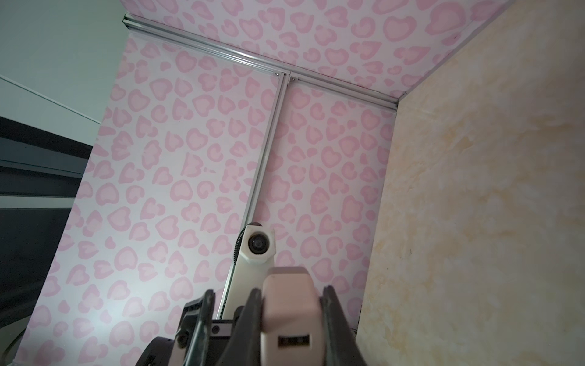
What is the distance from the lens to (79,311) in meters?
0.62

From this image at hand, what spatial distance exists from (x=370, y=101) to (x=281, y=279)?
0.76 metres

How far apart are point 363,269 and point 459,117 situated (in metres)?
0.49

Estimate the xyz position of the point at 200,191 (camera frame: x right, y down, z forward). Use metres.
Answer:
(-0.301, 0.022, 0.679)

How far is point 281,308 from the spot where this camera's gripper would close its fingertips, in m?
0.02

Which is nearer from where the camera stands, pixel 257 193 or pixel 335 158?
pixel 257 193

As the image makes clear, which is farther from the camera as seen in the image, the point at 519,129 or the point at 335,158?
the point at 335,158

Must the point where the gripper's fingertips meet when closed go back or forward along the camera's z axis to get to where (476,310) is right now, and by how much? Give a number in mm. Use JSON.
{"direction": "forward", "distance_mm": 195}

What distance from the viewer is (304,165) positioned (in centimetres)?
71.1

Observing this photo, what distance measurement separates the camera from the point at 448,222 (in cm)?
37.1

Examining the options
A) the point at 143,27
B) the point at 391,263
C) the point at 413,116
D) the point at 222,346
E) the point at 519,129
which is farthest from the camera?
the point at 143,27

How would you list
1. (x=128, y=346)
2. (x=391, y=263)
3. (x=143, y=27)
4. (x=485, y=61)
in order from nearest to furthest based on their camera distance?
(x=485, y=61) → (x=391, y=263) → (x=128, y=346) → (x=143, y=27)

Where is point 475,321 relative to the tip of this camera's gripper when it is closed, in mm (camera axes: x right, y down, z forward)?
(261, 130, 193)

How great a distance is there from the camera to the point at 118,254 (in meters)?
0.64

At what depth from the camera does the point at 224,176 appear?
689 millimetres

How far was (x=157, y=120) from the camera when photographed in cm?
69.2

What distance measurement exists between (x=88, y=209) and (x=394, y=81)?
104.7 centimetres

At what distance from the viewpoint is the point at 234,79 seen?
2.372ft

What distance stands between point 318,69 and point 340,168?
32.6 cm

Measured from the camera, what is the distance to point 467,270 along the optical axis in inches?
12.44

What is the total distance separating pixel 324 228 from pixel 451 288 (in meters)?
0.39

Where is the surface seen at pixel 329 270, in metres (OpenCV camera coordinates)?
(0.129, 0.270, 0.682)

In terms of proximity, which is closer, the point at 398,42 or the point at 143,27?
the point at 398,42

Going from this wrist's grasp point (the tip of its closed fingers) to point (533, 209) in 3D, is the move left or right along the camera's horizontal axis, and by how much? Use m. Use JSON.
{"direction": "right", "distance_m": 0.302}

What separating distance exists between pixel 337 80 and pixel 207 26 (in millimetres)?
454

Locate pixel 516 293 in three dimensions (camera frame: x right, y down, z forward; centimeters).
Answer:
(27.6, 12.5, 24.9)

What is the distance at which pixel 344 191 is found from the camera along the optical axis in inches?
28.00
